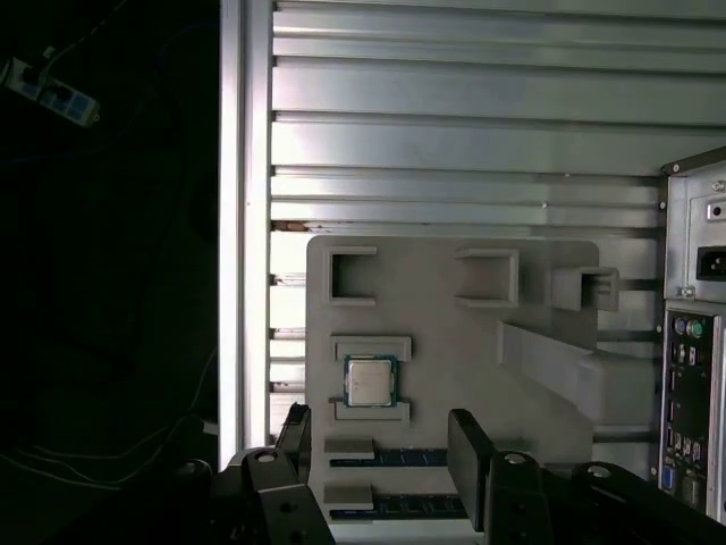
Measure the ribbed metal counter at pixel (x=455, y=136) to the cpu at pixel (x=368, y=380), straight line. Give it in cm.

19.0 cm

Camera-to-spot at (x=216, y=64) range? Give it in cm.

114.5 cm

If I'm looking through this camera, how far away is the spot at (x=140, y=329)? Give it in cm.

115.9 cm

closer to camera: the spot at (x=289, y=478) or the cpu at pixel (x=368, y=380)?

the spot at (x=289, y=478)

